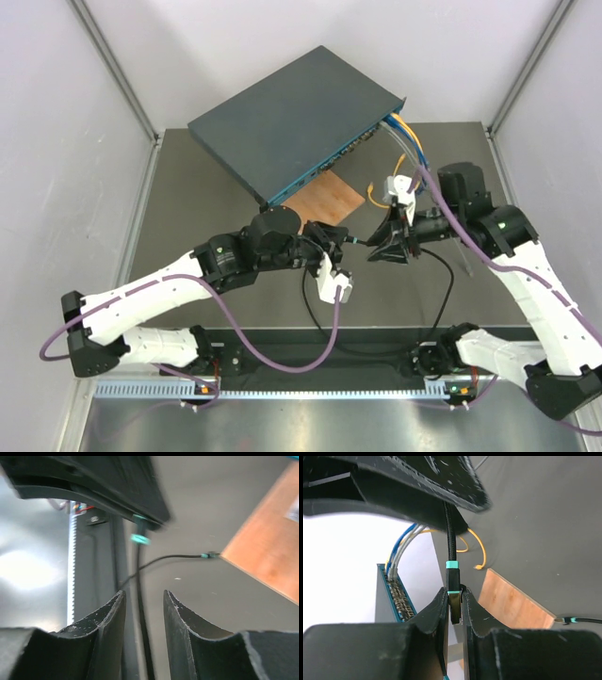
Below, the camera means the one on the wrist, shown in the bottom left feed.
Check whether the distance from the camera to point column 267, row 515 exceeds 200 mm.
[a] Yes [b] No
a
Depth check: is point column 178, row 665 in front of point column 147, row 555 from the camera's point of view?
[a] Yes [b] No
a
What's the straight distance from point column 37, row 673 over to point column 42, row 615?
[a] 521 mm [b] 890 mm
a
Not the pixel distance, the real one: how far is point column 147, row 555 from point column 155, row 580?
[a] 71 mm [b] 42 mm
a
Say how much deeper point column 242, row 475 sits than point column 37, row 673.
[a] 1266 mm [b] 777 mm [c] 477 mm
c
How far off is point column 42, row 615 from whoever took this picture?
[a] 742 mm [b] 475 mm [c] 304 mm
b
